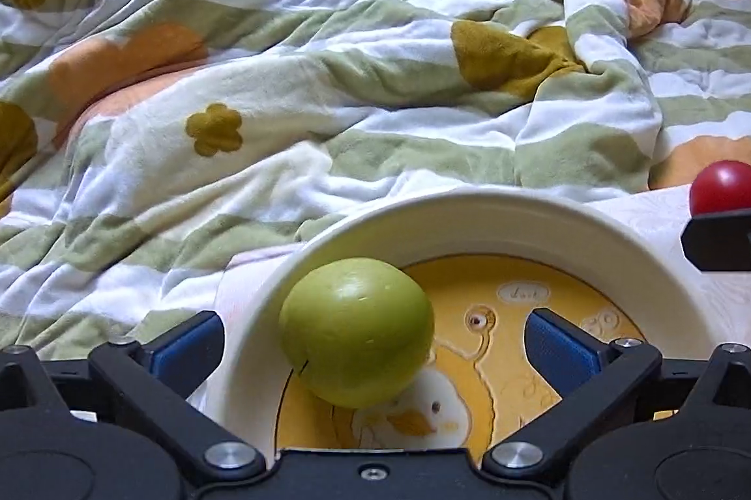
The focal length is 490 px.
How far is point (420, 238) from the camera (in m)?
0.204
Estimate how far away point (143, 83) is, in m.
0.573
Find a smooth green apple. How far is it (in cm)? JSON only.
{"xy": [356, 329], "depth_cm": 14.5}
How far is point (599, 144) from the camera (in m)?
0.417
